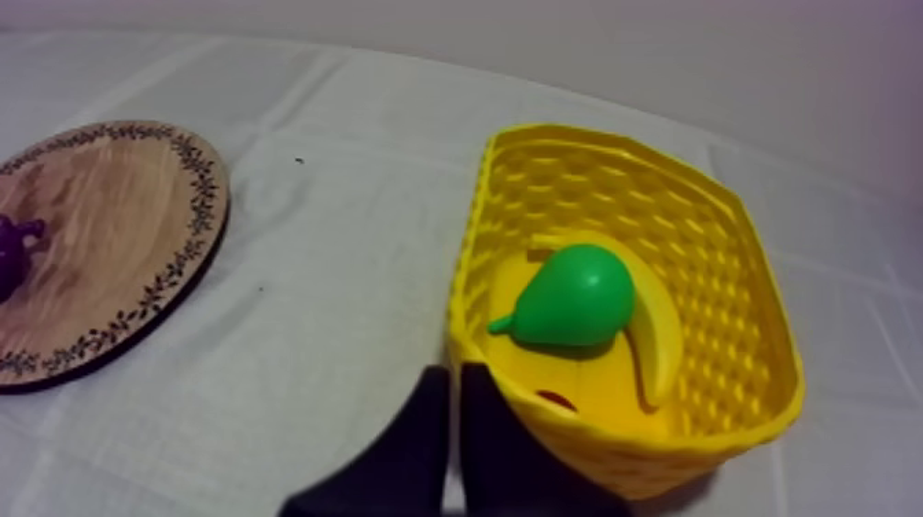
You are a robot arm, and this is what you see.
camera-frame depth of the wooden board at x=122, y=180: 390 mm
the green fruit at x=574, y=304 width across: 73 mm
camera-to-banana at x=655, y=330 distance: 329 mm
